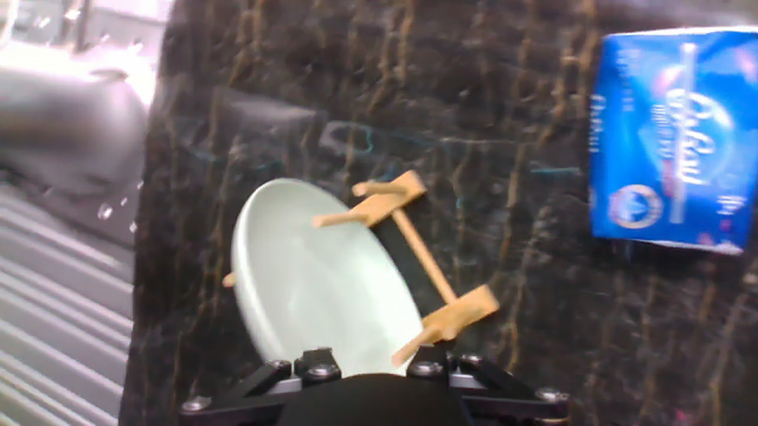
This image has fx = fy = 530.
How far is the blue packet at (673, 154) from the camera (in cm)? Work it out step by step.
Real size ≈ 14.0 cm
Edges: (673, 30), (673, 245)
Size in the image = 245 − 30 = 215 px
Distance = focal length × real size / size in the image = 530 × 14.0 / 215 = 34.5 cm
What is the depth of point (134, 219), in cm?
56.6
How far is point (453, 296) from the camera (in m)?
0.45
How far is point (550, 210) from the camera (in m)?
0.42
